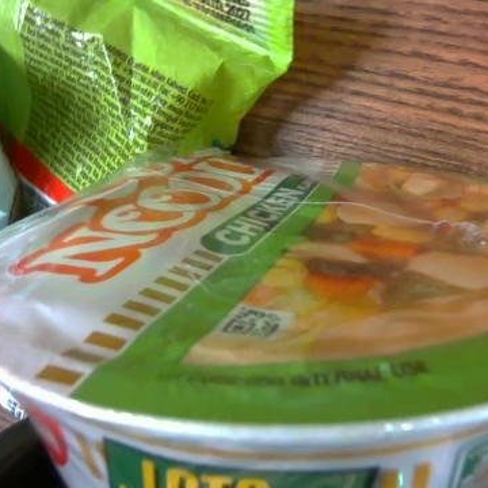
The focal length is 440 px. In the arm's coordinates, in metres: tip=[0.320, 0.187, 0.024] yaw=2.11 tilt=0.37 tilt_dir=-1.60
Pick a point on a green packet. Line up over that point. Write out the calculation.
Green packet: pixel (111, 79)
Where the gripper would land: (344, 334)
Offset right in the picture ~ -0.053 m
Offset up in the picture ~ 0.069 m
Picture right, in the arm's axes = (cos(yaw), sin(yaw)) = (cos(2.11), sin(2.11)) = (-0.513, 0.858)
Picture up, in the arm's axes = (-sin(yaw), cos(yaw)) = (-0.858, -0.513)
Move = offset right * picture right + offset up * picture up = -0.053 * (-0.513, 0.858) + 0.069 * (-0.858, -0.513) = (-0.032, -0.081) m
Target = tip + move = (0.320, 0.187) + (-0.032, -0.081) = (0.288, 0.106) m
Distance to move = sqrt((-0.032)**2 + (-0.081)**2) = 0.087 m
Already lined up (within 0.02 m)? 0.087 >= 0.02, so no
